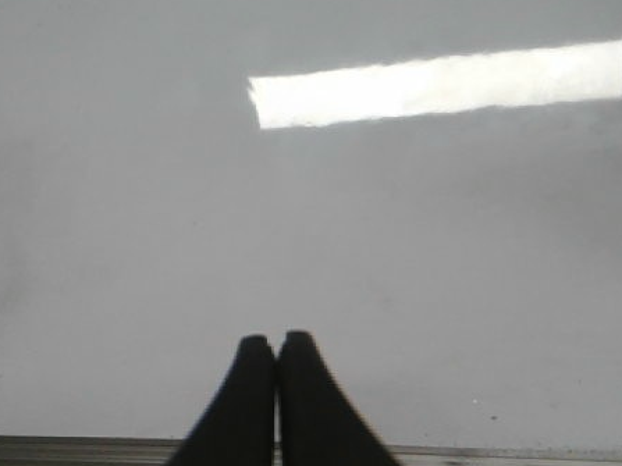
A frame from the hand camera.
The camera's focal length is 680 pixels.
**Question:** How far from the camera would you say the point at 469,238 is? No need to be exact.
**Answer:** Looking through the camera, the point at 469,238 is about 286 millimeters away.

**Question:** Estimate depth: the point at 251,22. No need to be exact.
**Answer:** From the look of it, the point at 251,22 is 331 millimeters from the camera.

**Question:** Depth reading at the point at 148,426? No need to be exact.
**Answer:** In camera coordinates, the point at 148,426 has a depth of 279 millimeters.

